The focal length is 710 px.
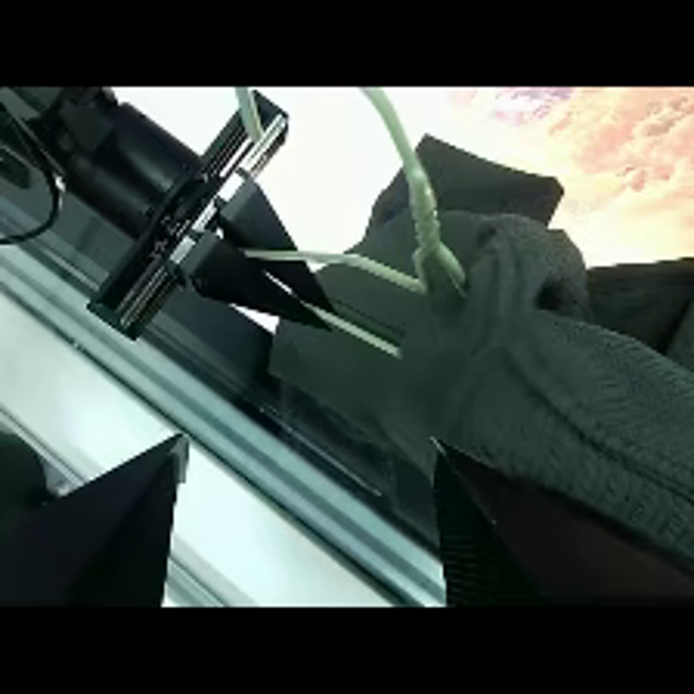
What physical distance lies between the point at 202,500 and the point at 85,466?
4.64 inches

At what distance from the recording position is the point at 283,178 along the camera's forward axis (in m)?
0.554

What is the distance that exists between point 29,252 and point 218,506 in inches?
12.05

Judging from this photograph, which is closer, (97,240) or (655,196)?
(655,196)

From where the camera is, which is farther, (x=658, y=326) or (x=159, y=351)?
(x=159, y=351)

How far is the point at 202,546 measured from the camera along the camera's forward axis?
55.2 cm

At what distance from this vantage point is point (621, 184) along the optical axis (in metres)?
0.459

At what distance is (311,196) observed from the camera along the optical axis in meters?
0.544

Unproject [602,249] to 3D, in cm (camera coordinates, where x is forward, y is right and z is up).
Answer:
(46.1, 19.5, 8.8)

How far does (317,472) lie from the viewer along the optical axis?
525 millimetres

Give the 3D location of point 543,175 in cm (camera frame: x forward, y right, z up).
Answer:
(46.5, 15.9, 13.7)

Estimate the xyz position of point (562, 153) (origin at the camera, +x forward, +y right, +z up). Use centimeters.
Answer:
(47.6, 17.4, 15.5)

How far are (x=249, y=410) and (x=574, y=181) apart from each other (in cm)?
28.2

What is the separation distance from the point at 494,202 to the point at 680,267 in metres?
0.118

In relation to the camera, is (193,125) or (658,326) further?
(193,125)

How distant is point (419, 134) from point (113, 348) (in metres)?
0.304

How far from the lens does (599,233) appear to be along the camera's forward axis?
1.518 feet

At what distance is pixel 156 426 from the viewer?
1.901 feet

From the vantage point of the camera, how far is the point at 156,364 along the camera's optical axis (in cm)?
59.0

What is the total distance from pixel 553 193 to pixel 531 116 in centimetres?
6.6

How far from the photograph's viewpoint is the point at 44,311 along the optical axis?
25.30 inches
